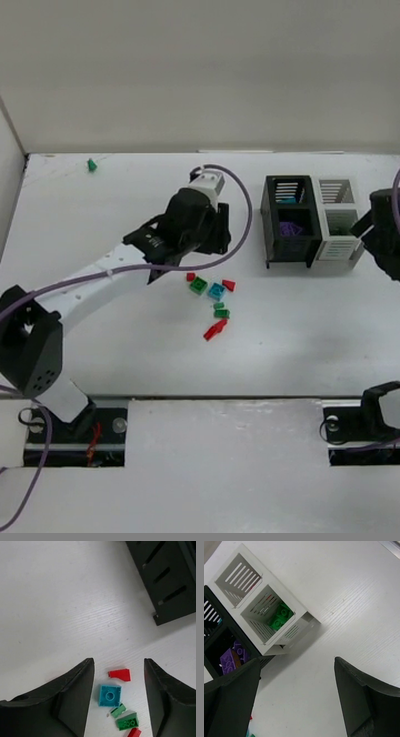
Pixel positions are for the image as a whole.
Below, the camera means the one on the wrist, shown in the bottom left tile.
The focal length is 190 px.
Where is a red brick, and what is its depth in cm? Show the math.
Pixel: (120, 675)
Edges: (108, 675), (130, 675)
Size in pixels = 130 - 108 = 22 px
Real size ~ 3.5 cm
Distance from the camera = focal length * real size / size in pixels = 190 * 3.5 / 22 = 30.2 cm
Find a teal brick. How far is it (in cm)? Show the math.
Pixel: (110, 695)
Edges: (98, 695), (120, 696)
Size in pixels = sqrt((120 - 98)**2 + (696 - 695)**2) = 22 px
Real size ~ 3.4 cm
Distance from the camera = focal length * real size / size in pixels = 190 * 3.4 / 22 = 29.4 cm
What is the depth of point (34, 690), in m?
0.085
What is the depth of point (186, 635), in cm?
34.8
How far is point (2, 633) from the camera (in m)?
0.272
